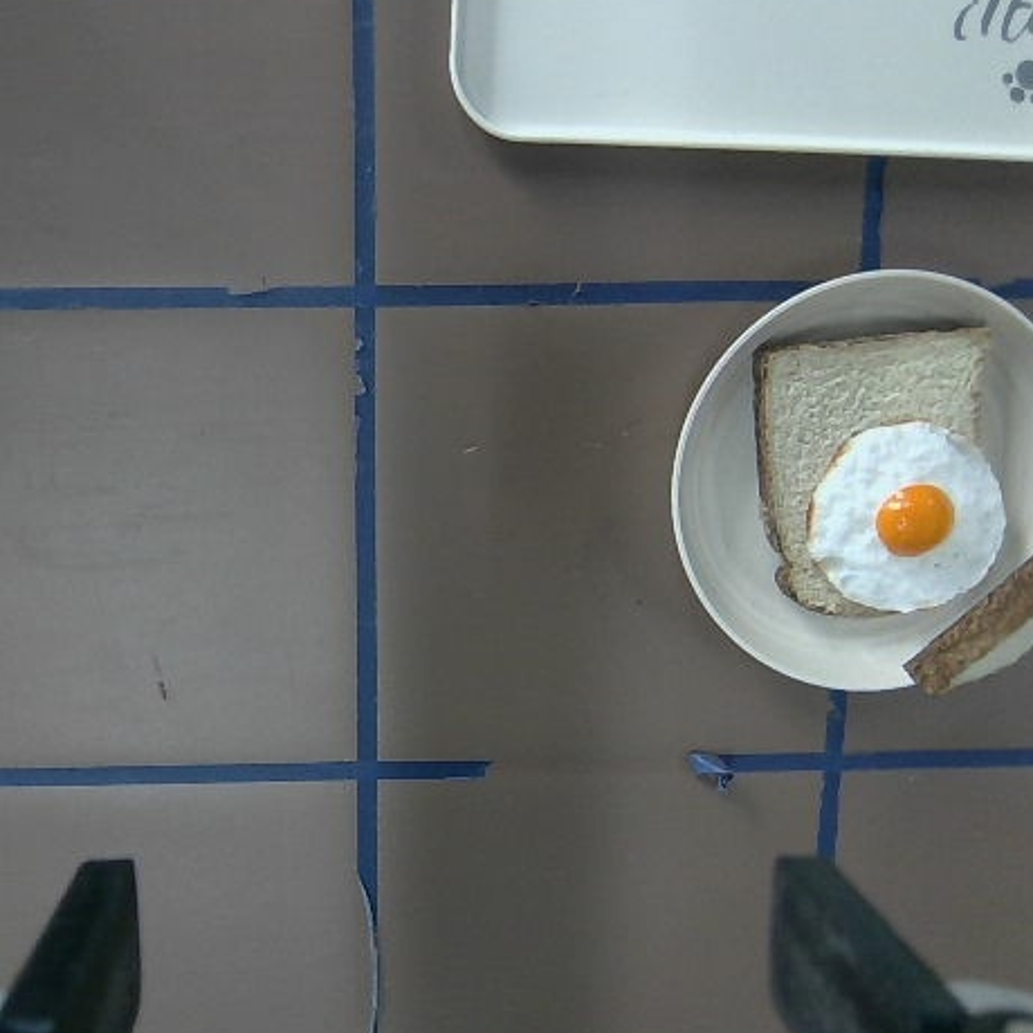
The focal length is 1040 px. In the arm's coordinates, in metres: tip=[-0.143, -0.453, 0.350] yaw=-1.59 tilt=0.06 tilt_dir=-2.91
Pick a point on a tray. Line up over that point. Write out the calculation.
Tray: at (791, 59)
Spot straight below the gripper: (380, 511)
Gap right in the image ≈ 0.190 m
Gap up in the image ≈ 0.210 m
Image right, in the arm's axes = (cos(yaw), sin(yaw)) = (cos(-1.59), sin(-1.59)) = (-0.019, -1.000)
Image up, in the arm's axes = (-sin(yaw), cos(yaw)) = (1.000, -0.019)
Move = gap right × image right + gap up × image up = 0.190 × (-0.019, -1.000) + 0.210 × (1.000, -0.019) = (0.206, -0.194) m
Goal = tip + move = (-0.143, -0.453) + (0.206, -0.194) = (0.063, -0.647) m
Length of the move = √(0.206² + (-0.194)²) = 0.283 m
Lined up before moving (within 0.02 m)? 0.283 ≥ 0.02, so no
